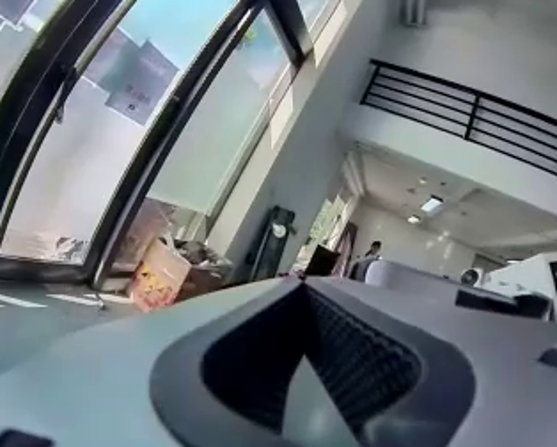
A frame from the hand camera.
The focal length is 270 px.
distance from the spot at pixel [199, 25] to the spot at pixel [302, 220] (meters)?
About 2.60 meters.
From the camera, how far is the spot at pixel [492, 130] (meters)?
About 2.60 meters.
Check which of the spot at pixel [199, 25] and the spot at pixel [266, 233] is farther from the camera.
The spot at pixel [266, 233].
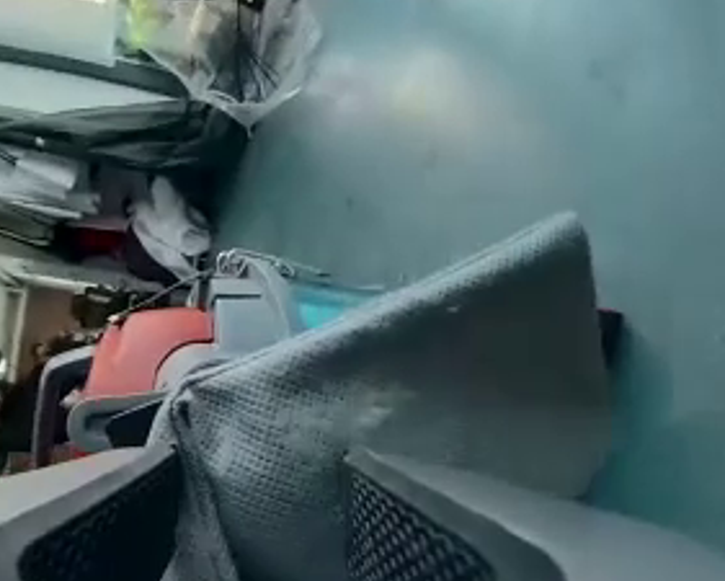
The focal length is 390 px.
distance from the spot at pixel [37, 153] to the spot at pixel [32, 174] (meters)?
About 0.09 meters.
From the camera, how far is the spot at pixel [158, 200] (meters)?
About 1.48 meters.
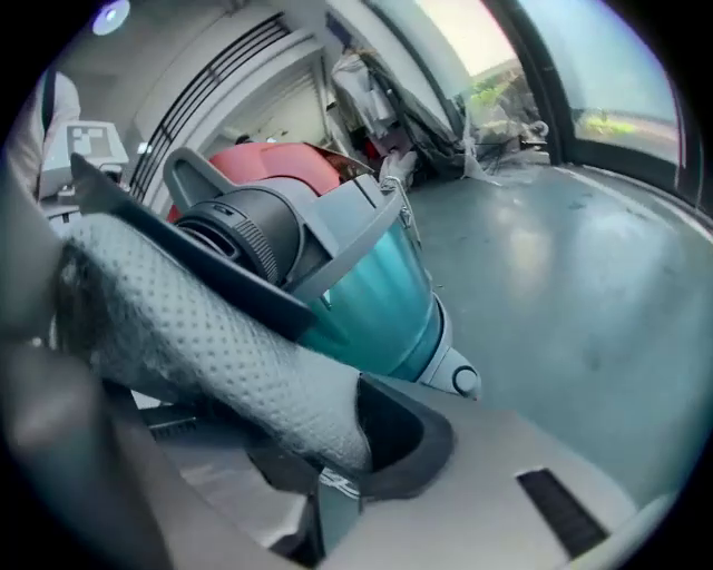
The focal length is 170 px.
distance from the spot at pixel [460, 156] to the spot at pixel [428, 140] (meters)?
About 0.28 meters.
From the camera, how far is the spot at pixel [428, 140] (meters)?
About 0.93 meters.
